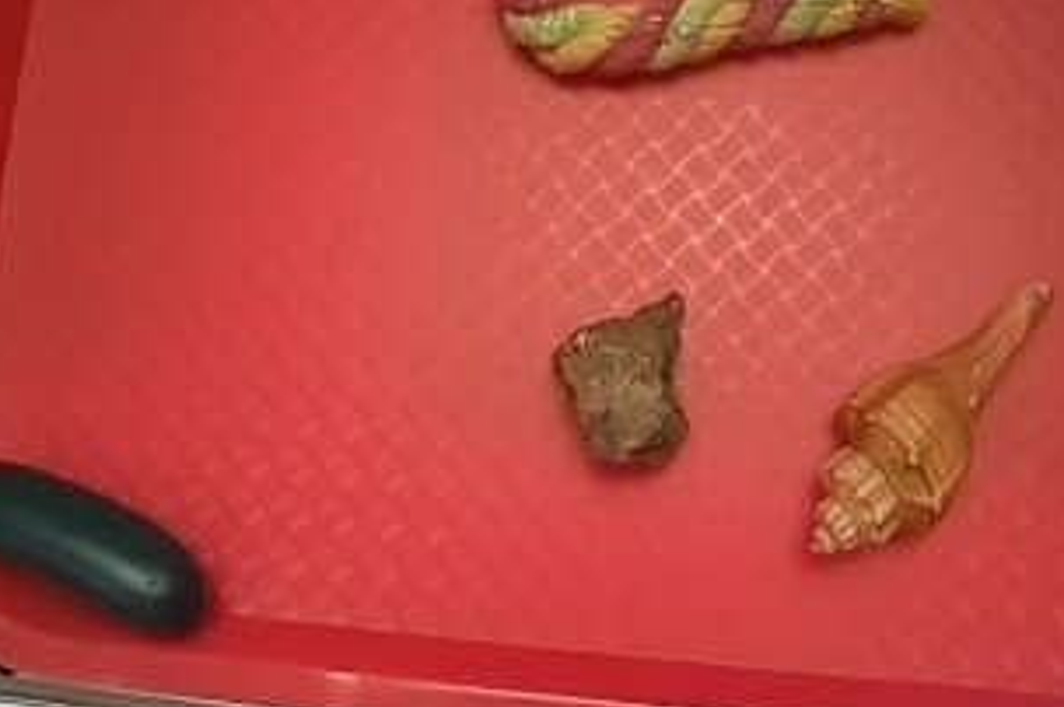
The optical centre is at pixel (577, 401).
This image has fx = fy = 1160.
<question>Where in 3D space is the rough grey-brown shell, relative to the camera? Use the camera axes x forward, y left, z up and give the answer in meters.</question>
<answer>(0.266, -0.012, 0.004)</answer>
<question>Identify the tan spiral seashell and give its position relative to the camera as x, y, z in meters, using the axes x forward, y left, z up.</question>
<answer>(0.259, -0.077, -0.005)</answer>
